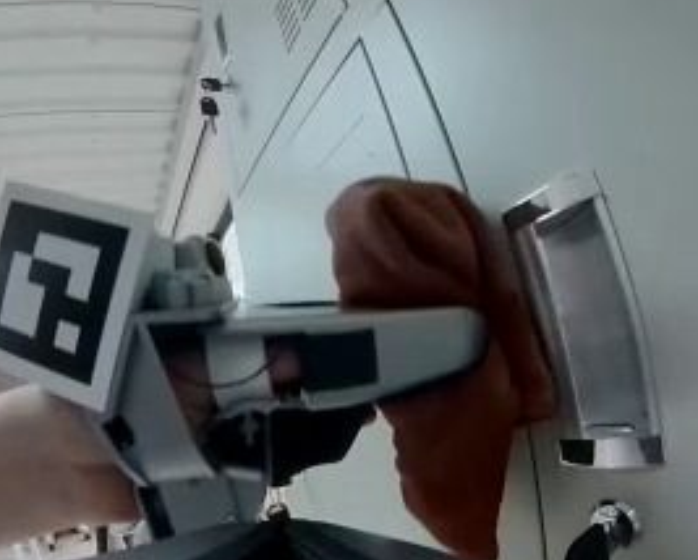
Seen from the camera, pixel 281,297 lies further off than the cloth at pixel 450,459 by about 8.7 in.
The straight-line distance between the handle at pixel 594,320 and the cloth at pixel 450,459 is 2.8 in.
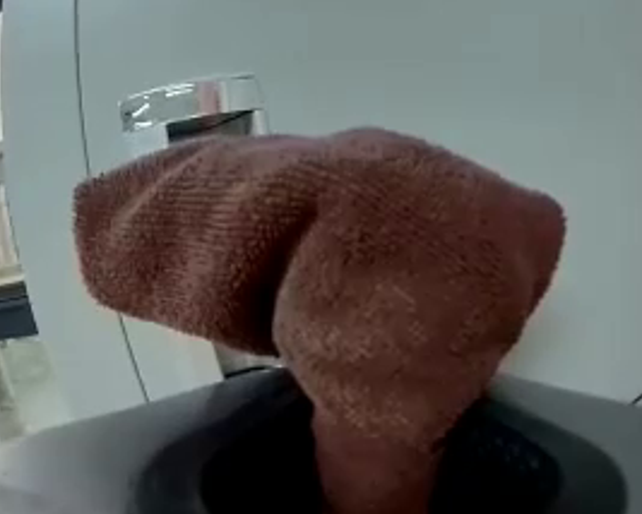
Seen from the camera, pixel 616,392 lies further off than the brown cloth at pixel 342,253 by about 2.8 in.
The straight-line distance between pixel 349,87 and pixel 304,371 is 3.2 in.
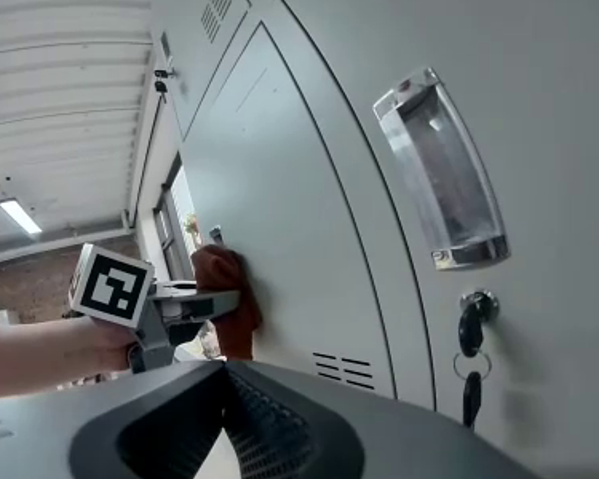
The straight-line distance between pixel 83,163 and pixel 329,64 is 134.5 in.
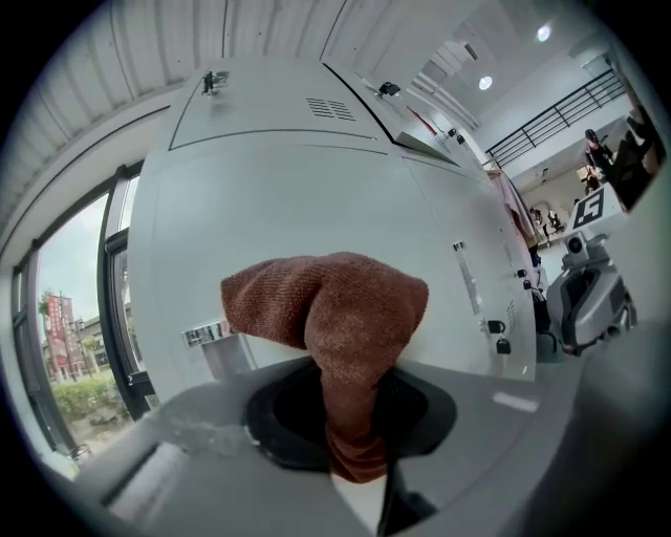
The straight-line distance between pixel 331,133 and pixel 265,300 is 8.0 in.
